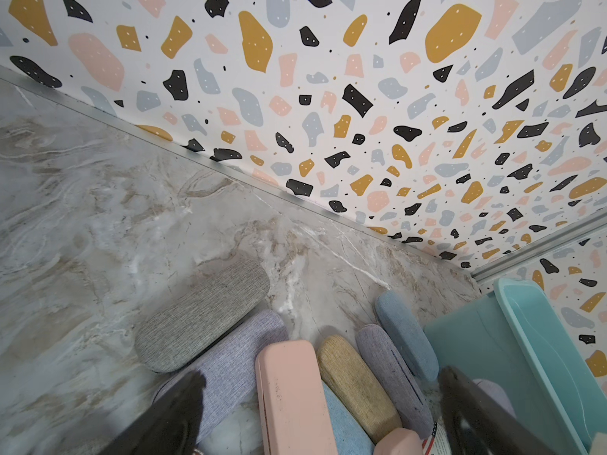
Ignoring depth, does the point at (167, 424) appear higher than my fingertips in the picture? no
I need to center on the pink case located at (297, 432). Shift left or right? left
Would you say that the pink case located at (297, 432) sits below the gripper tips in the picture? yes
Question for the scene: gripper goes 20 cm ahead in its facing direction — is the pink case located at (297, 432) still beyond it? no
